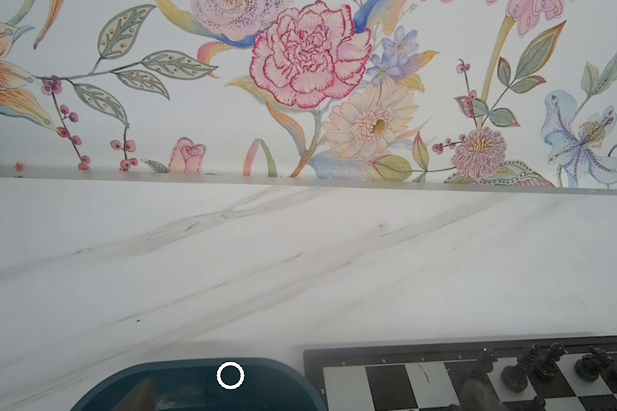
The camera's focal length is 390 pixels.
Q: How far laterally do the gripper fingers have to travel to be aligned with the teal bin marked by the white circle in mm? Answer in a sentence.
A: Laterally, the teal bin marked by the white circle lies away from the gripper tips by 53 mm to the left.
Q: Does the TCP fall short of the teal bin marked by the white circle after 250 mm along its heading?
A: no
